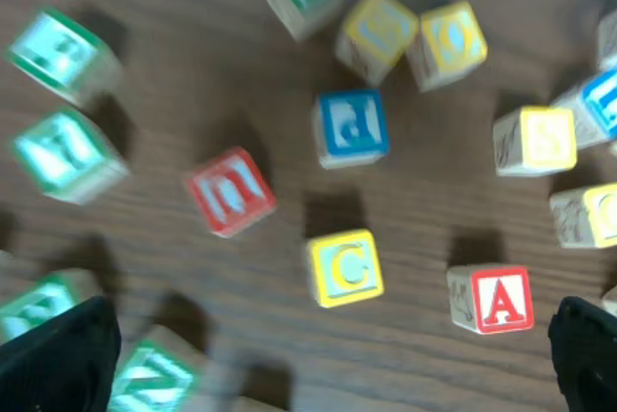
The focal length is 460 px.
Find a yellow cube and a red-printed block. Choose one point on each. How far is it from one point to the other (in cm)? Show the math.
Yellow cube: pixel (343, 254), depth ≈ 20.8 cm
Red-printed block: pixel (230, 189), depth ≈ 20.5 cm
Gap in the image plane ≈ 5.8 cm
Depth gap = 20.8 - 20.5 = 0.3 cm
Distance = √(gap in the image plane² + depth gap²) = √(5.8² + 0.3²) = 5.8 cm
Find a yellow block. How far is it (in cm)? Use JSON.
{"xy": [612, 199], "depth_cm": 23.5}
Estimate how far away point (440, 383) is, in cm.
23.5
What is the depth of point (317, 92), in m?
0.25
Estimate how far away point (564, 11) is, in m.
0.29
